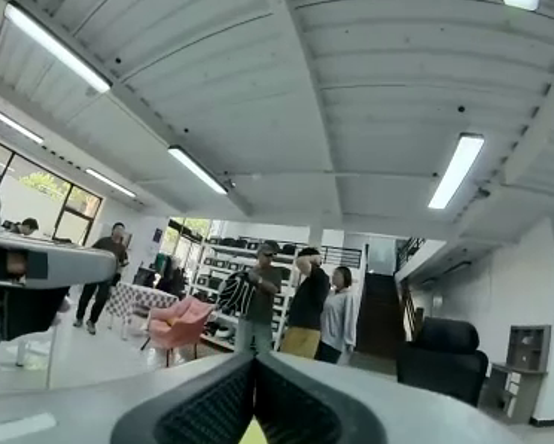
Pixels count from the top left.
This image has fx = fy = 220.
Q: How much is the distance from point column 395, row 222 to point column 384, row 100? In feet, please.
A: 8.0
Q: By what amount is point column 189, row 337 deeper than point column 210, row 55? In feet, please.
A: 2.4
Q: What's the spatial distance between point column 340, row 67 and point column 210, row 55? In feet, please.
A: 3.5
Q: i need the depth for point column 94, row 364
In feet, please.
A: 5.2
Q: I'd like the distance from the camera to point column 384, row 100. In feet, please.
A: 5.7
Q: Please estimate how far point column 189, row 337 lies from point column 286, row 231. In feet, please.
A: 11.3
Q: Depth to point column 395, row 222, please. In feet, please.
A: 12.0
